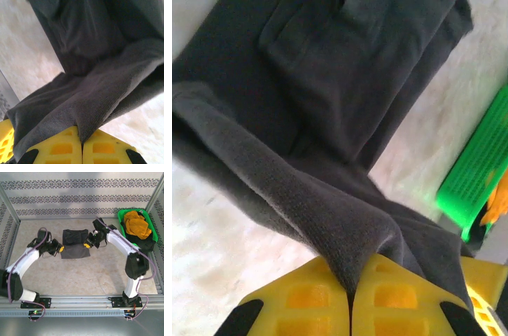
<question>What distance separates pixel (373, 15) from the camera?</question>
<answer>By my estimate, pixel (373, 15) is 228 mm from the camera.</answer>
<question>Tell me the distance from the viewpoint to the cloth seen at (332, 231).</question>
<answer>The range from the camera to the cloth seen at (332, 231) is 83 mm.</answer>
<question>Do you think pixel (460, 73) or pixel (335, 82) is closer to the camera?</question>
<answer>Looking at pixel (460, 73) and pixel (335, 82), what sits nearer the lens is pixel (335, 82).</answer>
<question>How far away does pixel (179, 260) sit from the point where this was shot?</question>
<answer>Pixel (179, 260) sits 225 mm from the camera.</answer>
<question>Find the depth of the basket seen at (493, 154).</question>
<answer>The distance between the lens and the basket seen at (493, 154) is 530 mm.</answer>
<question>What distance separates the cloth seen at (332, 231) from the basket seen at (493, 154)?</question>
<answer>Taking depth into account, the cloth seen at (332, 231) and the basket seen at (493, 154) are 543 mm apart.</answer>
